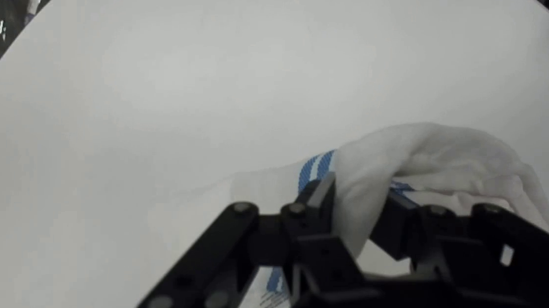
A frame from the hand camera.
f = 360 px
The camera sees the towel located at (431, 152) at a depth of 6.5 inches.
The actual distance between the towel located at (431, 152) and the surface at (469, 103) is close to 6.4 inches.
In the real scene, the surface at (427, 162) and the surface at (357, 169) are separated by 1.3 inches, point to point.
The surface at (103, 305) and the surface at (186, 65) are 11.5 inches apart.
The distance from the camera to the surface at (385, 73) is 12.9 inches.
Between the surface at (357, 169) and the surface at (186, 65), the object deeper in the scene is the surface at (186, 65).
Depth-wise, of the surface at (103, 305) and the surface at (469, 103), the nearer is the surface at (469, 103).
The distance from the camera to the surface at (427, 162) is 6.5 inches.
